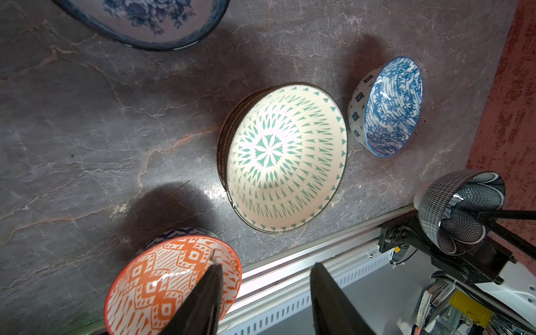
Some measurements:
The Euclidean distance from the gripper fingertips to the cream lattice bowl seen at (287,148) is 13.0 centimeters.
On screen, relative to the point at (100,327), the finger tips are higher.
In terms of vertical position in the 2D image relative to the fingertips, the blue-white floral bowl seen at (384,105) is further up.
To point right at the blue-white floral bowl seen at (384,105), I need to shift 18.5 centimeters to the right and 3.5 centimeters up.
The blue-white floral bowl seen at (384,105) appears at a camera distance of 29.4 centimeters.
